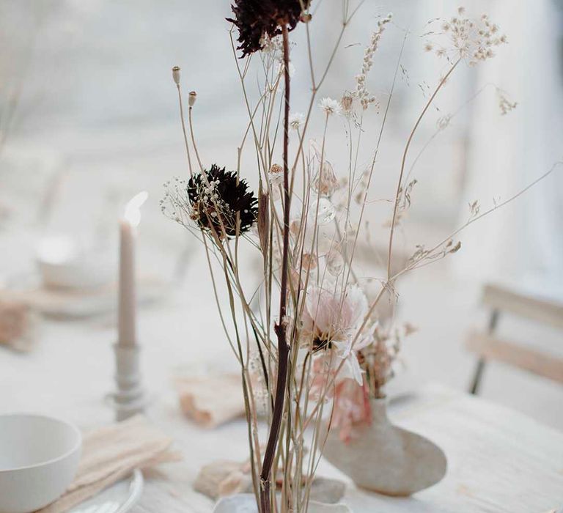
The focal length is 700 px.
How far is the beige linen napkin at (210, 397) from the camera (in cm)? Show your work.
Opposite edges: (177, 400), (244, 400)
Actual span ≈ 9.6 cm
Span in the image = 244 - 177 = 67 px
Distance from the camera = focal length × actual span / span in the image = 700 × 9.6 / 67 = 100.3 cm
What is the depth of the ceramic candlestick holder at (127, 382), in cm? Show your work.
Opposite edges: (127, 346), (127, 419)
Actual span ≈ 10.1 cm
Span in the image = 419 - 346 = 73 px
Distance from the camera = focal length × actual span / span in the image = 700 × 10.1 / 73 = 96.8 cm
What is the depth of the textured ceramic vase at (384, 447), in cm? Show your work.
Opposite edges: (334, 429), (411, 495)
Actual span ≈ 11.4 cm
Span in the image = √((411 - 334)² + (495 - 429)²) = 101 px
Distance from the camera = focal length × actual span / span in the image = 700 × 11.4 / 101 = 79.0 cm
